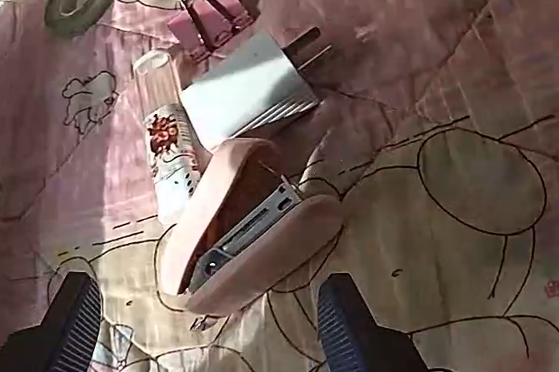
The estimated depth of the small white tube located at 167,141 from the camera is 20.3 cm.
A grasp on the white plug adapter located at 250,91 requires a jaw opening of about 4.4 cm.
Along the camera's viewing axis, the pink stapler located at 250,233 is 15.6 cm out.
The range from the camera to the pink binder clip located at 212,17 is 21.8 cm.
